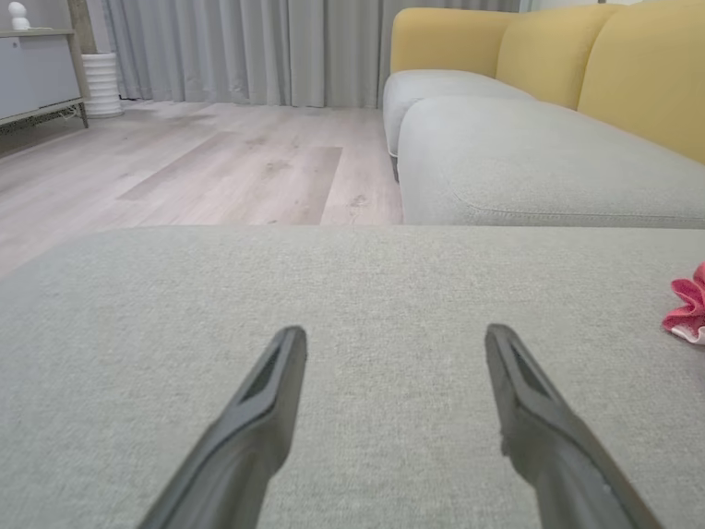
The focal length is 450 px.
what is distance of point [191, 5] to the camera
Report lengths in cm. Around 344cm.
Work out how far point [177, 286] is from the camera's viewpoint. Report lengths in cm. Approximately 34cm.
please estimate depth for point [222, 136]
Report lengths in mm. 2619mm, roughly.
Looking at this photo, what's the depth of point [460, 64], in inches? The camera is 105in from point [460, 64].
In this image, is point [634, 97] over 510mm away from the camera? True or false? true
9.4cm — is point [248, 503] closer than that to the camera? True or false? true
